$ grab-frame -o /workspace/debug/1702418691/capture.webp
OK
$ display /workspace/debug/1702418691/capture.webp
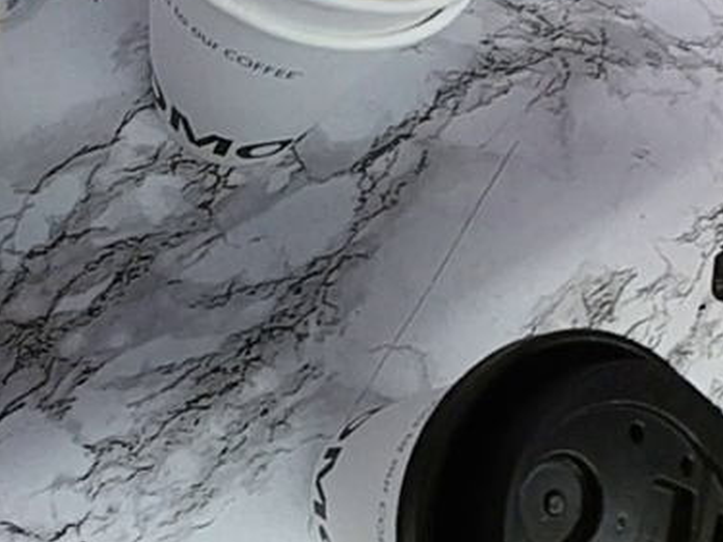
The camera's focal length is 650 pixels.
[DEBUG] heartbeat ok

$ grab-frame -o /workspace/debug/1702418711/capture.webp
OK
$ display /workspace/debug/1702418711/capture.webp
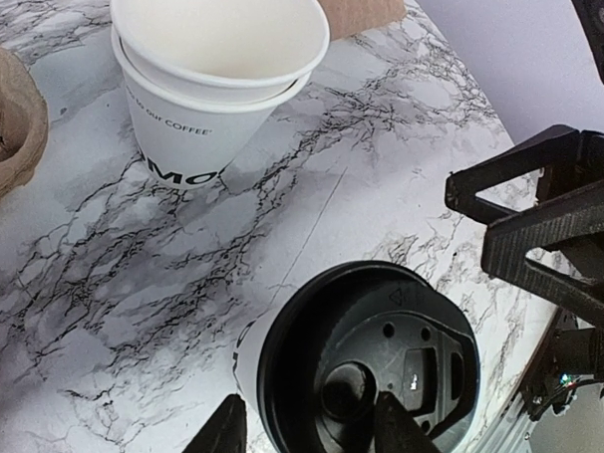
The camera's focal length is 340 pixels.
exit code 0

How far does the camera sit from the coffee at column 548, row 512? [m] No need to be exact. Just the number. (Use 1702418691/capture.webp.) 0.11
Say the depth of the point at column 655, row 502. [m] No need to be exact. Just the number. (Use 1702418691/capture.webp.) 0.12
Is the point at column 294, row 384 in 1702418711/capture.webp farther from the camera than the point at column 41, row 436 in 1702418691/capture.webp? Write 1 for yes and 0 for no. 0
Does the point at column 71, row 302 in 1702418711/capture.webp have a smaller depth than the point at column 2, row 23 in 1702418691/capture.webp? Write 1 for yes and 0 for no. 1
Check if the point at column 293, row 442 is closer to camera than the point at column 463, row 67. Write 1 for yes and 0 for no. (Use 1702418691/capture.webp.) 1
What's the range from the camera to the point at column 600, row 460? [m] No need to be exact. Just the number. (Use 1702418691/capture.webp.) 0.12
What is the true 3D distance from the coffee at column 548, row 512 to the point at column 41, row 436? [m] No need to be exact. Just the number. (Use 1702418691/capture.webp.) 0.16
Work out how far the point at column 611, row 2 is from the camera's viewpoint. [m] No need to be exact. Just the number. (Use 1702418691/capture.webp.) 0.34
